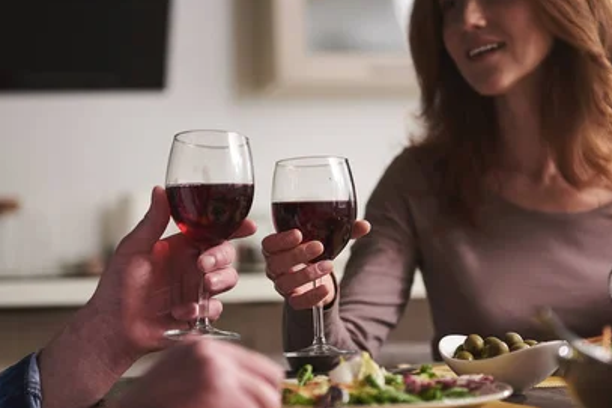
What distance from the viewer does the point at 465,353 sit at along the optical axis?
4.20 feet

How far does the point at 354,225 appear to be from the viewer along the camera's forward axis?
1492 millimetres

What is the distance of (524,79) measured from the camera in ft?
7.76

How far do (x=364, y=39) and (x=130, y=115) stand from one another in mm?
928

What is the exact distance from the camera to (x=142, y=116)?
4.22 meters

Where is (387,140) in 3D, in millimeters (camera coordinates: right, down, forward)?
(321, -249, 4412)

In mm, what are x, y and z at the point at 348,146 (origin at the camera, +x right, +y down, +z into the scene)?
(165, -224, 4382)

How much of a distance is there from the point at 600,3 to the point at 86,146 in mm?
2368

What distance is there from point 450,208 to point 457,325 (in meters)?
0.24

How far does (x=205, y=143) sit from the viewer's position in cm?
140

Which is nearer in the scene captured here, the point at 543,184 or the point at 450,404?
the point at 450,404

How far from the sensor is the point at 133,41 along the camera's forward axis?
163 inches

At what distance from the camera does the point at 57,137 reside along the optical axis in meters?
4.18

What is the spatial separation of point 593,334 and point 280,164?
823mm

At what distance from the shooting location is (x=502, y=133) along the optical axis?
2409 millimetres

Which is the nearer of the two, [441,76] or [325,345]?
[325,345]

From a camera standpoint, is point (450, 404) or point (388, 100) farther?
point (388, 100)

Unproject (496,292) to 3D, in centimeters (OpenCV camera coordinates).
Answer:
(37, 17, 217)

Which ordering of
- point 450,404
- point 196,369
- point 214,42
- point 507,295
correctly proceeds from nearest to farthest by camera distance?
point 196,369, point 450,404, point 507,295, point 214,42

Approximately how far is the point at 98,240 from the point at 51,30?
79cm

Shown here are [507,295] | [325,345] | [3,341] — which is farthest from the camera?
[3,341]

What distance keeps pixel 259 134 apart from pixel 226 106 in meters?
0.17

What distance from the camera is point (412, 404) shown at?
3.11 ft
